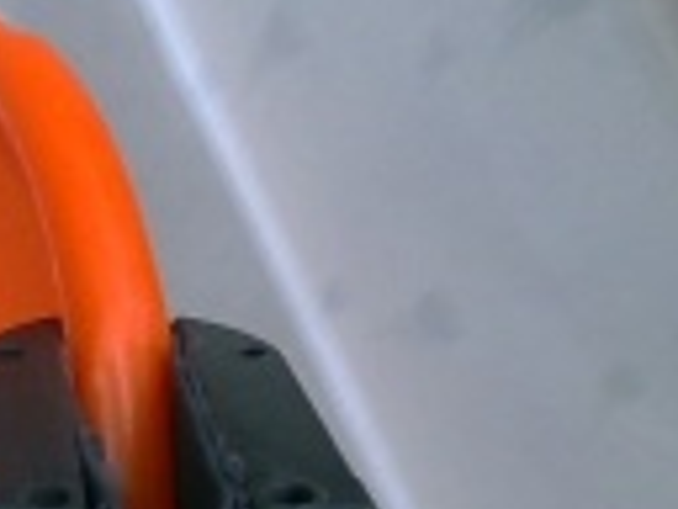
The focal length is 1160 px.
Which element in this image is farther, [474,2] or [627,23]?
[474,2]

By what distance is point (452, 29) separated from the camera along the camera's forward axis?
0.338 metres

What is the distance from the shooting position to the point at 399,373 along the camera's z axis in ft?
1.283

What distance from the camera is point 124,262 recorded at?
0.336 ft

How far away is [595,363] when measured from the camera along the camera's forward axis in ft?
1.106

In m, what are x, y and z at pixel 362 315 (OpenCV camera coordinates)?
(0.006, 0.021, 0.397)

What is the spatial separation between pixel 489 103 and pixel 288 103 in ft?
0.258

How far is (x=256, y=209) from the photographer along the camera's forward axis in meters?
0.411

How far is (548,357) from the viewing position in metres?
0.348

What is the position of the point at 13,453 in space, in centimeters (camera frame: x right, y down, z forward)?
(-2.3, 1.4, 8.0)

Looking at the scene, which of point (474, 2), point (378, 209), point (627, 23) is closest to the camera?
point (627, 23)

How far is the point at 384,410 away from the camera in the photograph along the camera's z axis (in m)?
0.400

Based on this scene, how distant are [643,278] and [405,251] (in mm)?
78

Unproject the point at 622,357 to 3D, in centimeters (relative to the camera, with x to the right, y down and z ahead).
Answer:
(7.1, 2.8, 33.2)

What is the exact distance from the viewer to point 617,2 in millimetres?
300

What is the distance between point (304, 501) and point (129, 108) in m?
0.334

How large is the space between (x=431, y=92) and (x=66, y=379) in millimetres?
266

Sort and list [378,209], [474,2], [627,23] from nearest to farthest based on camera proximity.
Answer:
1. [627,23]
2. [474,2]
3. [378,209]

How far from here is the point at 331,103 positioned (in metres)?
0.378

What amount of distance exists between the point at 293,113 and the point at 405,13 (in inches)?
2.31

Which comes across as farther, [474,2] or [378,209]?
[378,209]

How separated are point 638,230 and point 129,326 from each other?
238 mm
